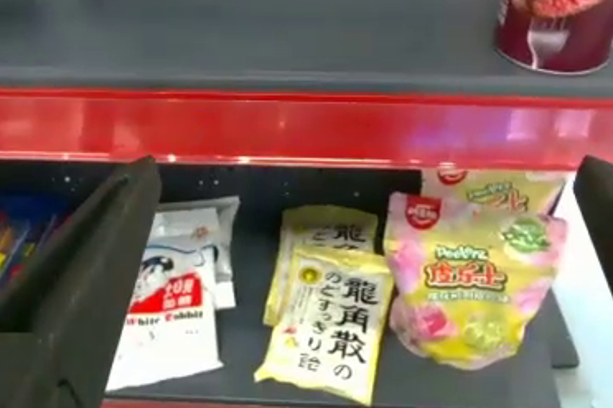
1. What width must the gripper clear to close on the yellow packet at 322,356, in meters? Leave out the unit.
0.114
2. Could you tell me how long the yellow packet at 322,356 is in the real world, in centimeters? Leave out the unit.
17.5
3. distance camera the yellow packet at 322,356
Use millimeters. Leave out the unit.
609
